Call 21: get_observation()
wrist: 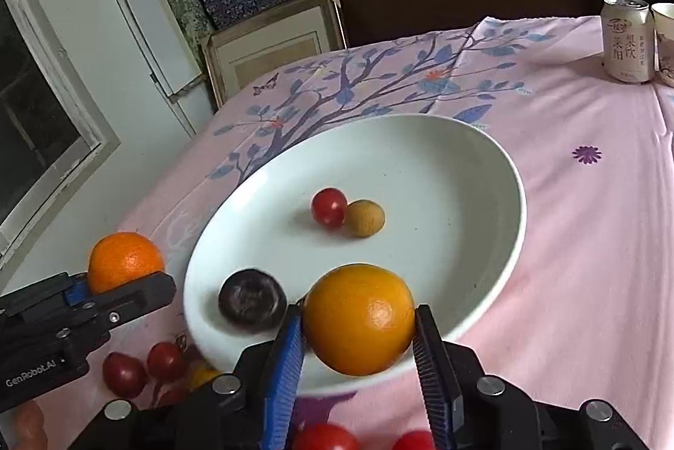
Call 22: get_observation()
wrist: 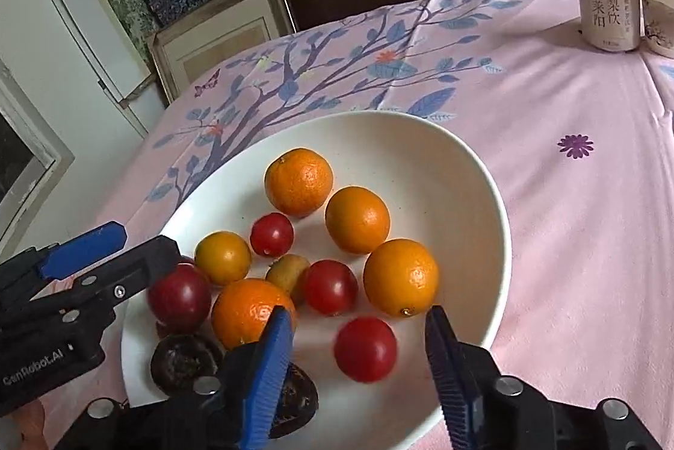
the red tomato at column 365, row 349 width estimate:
2.8 centimetres
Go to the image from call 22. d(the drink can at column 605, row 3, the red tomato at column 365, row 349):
34.7 centimetres
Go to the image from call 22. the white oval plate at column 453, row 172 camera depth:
20.6 centimetres
